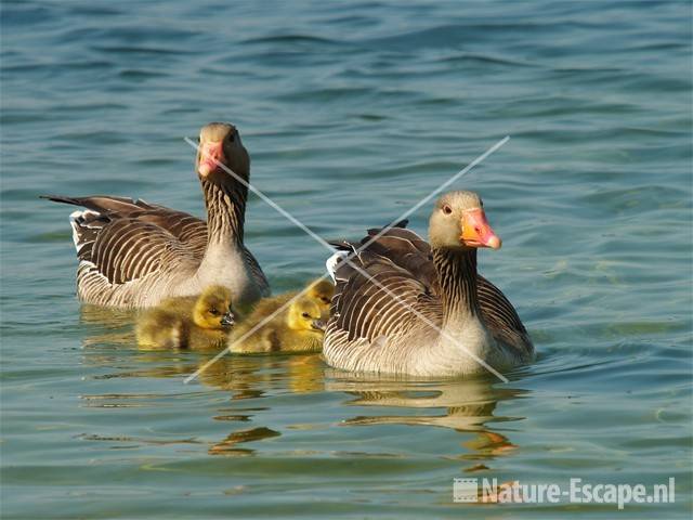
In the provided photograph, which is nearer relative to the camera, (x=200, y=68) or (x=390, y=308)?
(x=390, y=308)

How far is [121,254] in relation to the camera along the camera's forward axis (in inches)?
560

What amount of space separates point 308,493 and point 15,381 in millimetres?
3383

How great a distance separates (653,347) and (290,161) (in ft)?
27.1

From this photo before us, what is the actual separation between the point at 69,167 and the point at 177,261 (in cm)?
568

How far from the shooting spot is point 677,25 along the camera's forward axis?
26.5 metres

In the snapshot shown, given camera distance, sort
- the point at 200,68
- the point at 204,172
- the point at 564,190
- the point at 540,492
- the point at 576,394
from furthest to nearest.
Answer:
the point at 200,68 > the point at 564,190 > the point at 204,172 > the point at 576,394 > the point at 540,492

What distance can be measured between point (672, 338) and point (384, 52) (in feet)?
45.3

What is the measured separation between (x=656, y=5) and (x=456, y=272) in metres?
19.1

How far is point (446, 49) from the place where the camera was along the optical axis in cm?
2516

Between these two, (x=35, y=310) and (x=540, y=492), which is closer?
(x=540, y=492)

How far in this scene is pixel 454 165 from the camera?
18.5 m

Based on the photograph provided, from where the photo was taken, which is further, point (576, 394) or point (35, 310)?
point (35, 310)

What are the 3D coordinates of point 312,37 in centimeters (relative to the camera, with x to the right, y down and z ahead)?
(-58, -378, 2636)

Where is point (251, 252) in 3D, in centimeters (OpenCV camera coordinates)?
(-94, -7, 1538)

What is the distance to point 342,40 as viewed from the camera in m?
26.0

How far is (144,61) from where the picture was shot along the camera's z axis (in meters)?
25.4

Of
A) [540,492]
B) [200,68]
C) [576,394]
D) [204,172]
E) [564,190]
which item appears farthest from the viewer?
[200,68]

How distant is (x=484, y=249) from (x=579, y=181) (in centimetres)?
265

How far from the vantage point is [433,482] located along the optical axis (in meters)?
8.56

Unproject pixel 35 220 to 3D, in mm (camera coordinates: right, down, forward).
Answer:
(-3369, -428, 16797)

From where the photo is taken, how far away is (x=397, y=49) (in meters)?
25.2

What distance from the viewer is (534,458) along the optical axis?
896 centimetres
